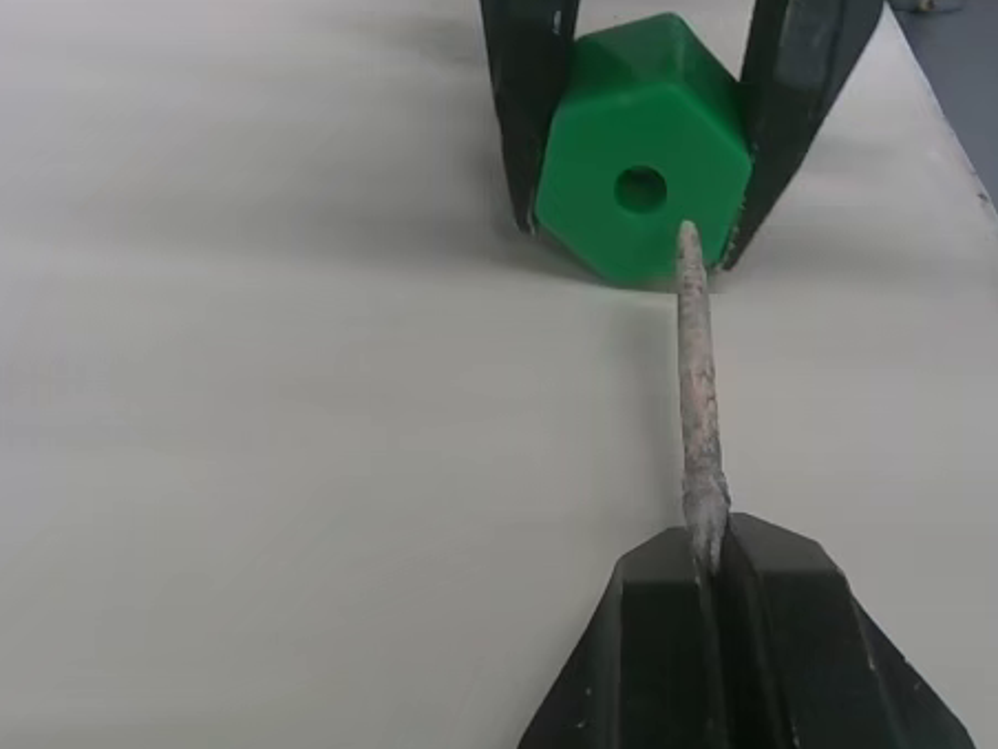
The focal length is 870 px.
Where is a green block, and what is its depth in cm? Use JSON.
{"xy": [648, 155], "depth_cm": 12.0}
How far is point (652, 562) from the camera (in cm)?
8.2
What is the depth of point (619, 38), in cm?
12.5
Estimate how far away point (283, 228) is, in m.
0.133
